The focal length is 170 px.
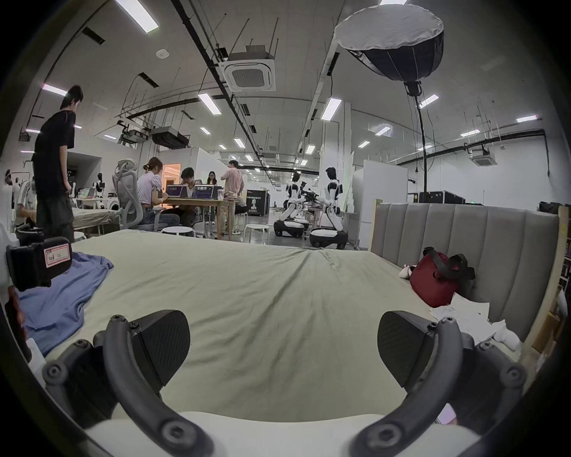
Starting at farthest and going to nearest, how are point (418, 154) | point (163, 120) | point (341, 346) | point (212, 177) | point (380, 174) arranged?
point (418, 154) > point (163, 120) > point (212, 177) > point (380, 174) > point (341, 346)

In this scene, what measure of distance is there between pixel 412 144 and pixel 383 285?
882.7 centimetres

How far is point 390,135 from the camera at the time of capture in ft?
19.51

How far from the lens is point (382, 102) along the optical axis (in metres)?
4.38

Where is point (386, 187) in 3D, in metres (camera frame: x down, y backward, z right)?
(-0.785, -2.825, 1.942)

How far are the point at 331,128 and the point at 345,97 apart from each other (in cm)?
139.8

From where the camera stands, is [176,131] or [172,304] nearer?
[172,304]

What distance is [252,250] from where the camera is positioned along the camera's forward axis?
0.93 m

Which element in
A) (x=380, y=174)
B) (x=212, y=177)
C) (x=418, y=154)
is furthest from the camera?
(x=418, y=154)

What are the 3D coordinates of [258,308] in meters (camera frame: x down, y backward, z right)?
(0.202, -0.399, -0.069)

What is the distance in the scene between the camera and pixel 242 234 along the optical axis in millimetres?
3662

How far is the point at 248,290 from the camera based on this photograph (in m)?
0.48

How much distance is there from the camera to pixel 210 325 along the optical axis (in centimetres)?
30.4

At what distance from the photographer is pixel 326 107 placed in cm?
357.3

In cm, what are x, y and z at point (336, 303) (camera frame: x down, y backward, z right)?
(21.7, -44.6, 14.6)

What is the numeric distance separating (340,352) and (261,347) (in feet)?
0.50

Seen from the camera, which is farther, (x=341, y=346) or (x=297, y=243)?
(x=297, y=243)

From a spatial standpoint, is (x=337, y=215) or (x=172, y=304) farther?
(x=337, y=215)

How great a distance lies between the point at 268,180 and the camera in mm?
8016

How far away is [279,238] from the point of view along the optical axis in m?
3.73

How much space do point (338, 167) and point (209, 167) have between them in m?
5.56

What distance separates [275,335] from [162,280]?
0.40 metres

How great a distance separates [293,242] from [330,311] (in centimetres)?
303.4
